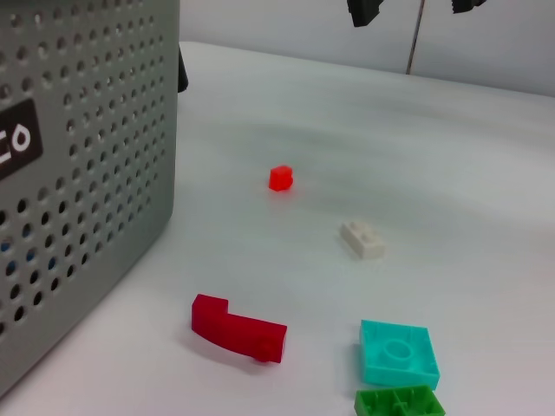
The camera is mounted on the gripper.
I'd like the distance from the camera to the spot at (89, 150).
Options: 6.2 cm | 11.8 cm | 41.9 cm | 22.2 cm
22.2 cm
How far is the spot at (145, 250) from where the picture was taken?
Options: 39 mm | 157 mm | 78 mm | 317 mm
317 mm
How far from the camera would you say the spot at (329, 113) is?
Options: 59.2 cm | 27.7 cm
59.2 cm
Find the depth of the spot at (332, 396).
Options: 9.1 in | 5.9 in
9.1 in
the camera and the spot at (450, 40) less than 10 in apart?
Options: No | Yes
No
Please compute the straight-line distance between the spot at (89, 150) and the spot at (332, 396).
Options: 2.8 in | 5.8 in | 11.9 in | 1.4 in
5.8 in
